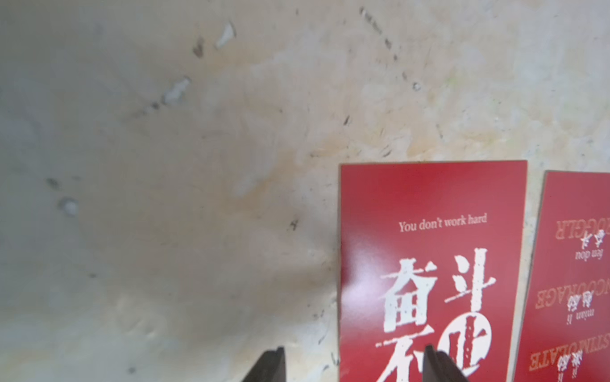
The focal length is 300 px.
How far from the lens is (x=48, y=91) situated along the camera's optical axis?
0.285 ft

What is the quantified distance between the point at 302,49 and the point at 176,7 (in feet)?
0.12

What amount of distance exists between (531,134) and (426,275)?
80 millimetres

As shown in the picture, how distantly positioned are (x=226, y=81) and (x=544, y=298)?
0.608ft

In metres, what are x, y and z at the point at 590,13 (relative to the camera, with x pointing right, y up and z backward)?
(0.135, 0.079, -0.124)

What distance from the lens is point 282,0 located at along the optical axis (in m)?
0.10

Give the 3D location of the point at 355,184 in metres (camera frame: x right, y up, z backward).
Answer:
(0.020, 0.002, -0.110)

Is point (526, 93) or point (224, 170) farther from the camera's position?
point (526, 93)

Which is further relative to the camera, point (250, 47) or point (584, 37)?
point (584, 37)

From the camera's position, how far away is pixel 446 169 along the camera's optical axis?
119 mm

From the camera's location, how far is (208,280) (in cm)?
10.4

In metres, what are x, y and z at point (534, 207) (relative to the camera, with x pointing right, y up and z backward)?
(0.115, -0.008, -0.136)

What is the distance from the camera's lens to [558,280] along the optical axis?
149 mm

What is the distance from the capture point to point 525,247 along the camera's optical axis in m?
0.14

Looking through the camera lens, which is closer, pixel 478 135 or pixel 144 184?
pixel 144 184

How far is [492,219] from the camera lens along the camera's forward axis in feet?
0.42

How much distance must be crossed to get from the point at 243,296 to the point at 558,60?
167mm

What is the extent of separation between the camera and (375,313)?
12.2 cm

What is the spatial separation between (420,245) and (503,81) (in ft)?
0.25

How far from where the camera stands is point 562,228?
143 mm

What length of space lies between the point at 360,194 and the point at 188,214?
5.8cm
